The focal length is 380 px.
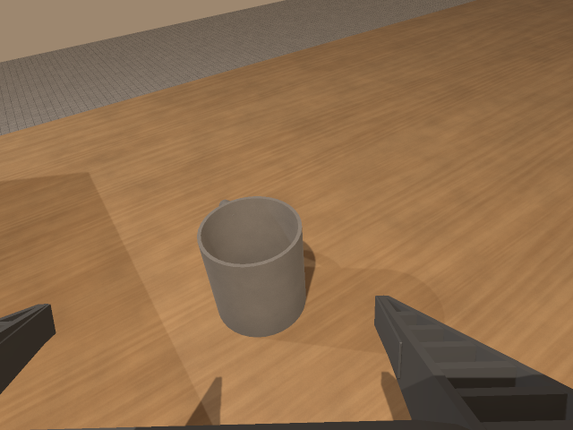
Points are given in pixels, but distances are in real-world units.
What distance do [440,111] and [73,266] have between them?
0.580 metres

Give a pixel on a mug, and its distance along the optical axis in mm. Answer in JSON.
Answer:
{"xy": [260, 285], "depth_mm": 290}

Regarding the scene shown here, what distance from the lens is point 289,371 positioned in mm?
308

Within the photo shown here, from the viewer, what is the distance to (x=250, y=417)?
283mm

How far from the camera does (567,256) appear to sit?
1.245 feet

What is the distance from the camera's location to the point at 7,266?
1.387ft

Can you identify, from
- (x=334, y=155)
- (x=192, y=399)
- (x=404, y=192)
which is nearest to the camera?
(x=192, y=399)

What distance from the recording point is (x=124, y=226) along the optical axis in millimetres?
463

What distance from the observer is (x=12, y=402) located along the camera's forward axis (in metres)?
0.303

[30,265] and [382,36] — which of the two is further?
[382,36]

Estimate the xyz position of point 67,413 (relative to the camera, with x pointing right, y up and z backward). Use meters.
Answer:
(-0.168, -0.152, -0.294)

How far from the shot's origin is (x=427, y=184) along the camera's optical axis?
486mm

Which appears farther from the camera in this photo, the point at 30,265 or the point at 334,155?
the point at 334,155

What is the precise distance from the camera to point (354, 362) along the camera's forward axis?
1.017 feet

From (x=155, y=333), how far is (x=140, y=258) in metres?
0.104

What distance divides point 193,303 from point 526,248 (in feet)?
1.110

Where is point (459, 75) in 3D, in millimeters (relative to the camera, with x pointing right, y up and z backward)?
(337, 271, -747)

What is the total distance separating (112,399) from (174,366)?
1.98 inches
